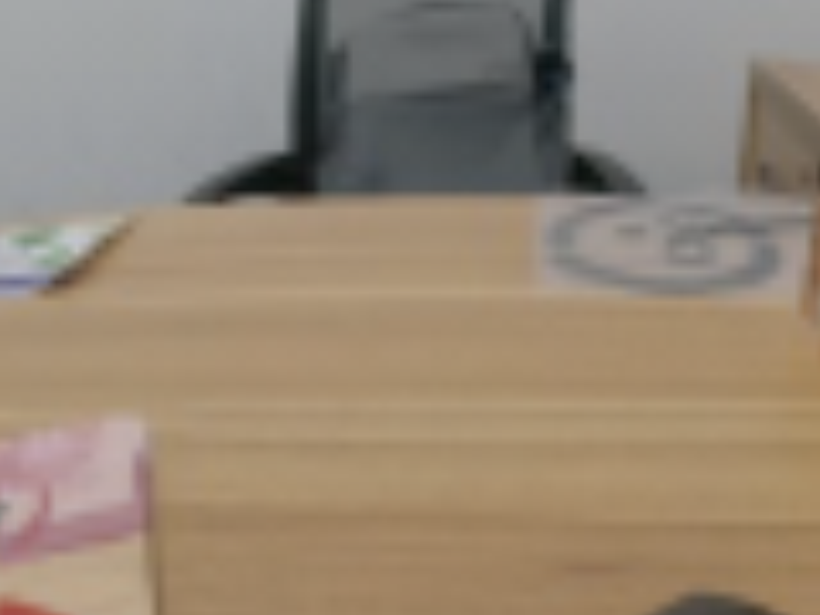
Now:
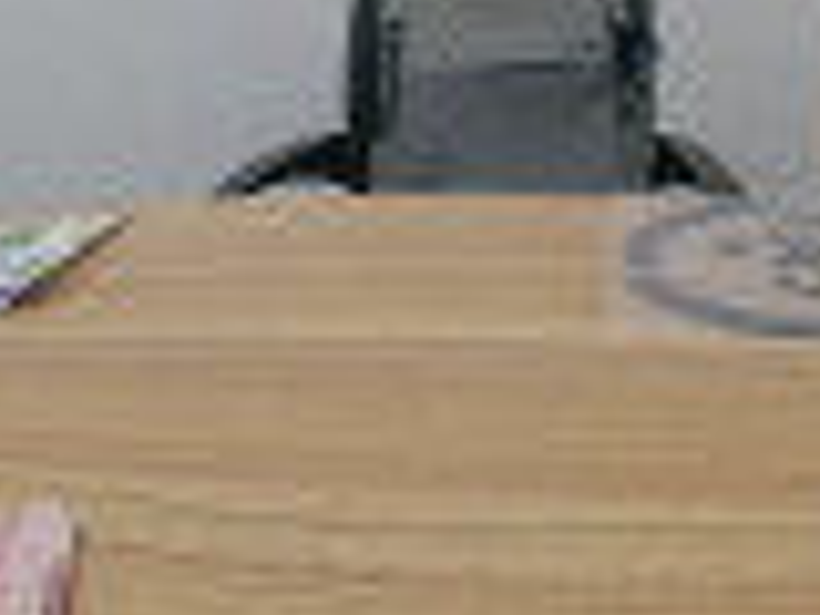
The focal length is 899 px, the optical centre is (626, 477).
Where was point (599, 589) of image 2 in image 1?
[539, 448]
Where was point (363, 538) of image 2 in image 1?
[371, 424]
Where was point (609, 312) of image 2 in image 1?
[536, 279]
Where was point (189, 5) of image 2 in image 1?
[137, 34]
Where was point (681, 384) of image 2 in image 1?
[593, 325]
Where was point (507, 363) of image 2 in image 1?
[463, 315]
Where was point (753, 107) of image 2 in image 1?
[661, 121]
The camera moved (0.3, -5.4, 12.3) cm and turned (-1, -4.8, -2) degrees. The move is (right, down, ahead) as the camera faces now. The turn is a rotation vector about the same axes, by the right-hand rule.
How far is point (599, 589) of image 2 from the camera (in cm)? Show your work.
Match in image 1: (539, 448)
Lens distortion: small
With the camera's turn undone = (539, 448) rotated by (1, 4.8, 2) degrees = (616, 431)
Disparity in y = 431 − 589 = -158 px
Pixels from centre = 431 − 477 = -46 px
Depth = (focal length × move down − pixels from centre × move ahead) ÷ disparity = (899 × (-5.4) − (-46) × 12.3) ÷ (-158) = (-4854.6 − (-565.8)) ÷ (-158) = -4288.8 ÷ (-158) = 27.1 cm
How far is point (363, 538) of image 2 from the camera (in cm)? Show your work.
Match in image 1: (371, 424)
Lens distortion: too large to triangulate
Depth ≈ 28.1 cm
